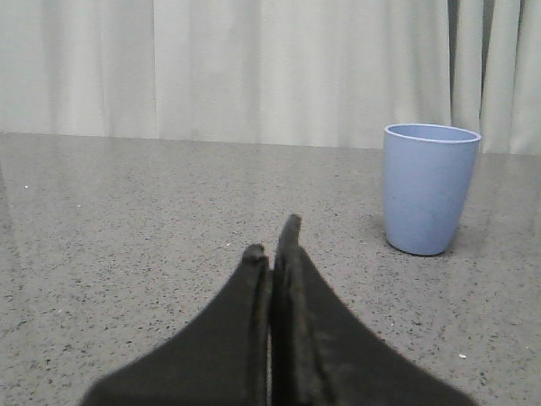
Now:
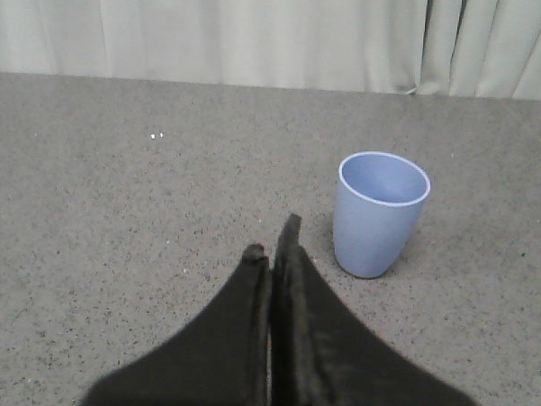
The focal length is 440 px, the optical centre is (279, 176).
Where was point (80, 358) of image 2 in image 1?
[115, 299]
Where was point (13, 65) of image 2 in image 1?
[71, 130]
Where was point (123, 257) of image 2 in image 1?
[165, 236]
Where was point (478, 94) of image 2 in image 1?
[512, 150]
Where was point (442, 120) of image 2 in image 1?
[480, 165]
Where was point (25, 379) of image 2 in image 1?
[54, 313]
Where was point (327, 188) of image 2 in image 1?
[370, 200]
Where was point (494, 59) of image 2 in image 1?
[522, 116]
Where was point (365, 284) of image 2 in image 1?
[423, 259]
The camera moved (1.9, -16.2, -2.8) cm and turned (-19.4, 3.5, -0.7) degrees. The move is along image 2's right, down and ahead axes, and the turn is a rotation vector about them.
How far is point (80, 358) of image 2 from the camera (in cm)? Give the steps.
Same point in image 1: (115, 299)
Lens distortion: small
With the camera's turn undone = (115, 299) rotated by (19.4, -3.5, 0.7) degrees = (89, 146)
Shift in y = 146 - 358 = -212 px
Pixels from centre = 146 - 176 = -30 px
Depth = (focal length * move down - pixels from centre * move ahead) / shift = (440 * (-16.2) - (-30) * (-2.8)) / (-212) = (-7128 - 84) / (-212) = -7212 / (-212) = 34.0 cm
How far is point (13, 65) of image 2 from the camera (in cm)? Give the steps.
Same point in image 1: (71, 130)
Lens distortion: small
With the camera's turn undone = (71, 130) rotated by (19.4, -3.5, 0.7) degrees = (15, -40)
Shift in y = -40 - 65 = -105 px
Pixels from centre = -40 - 176 = -216 px
Depth = (focal length * move down - pixels from centre * move ahead) / shift = (440 * (-16.2) - (-216) * (-2.8)) / (-105) = (-7128 - 604.8) / (-105) = -7732.8 / (-105) = 73.6 cm
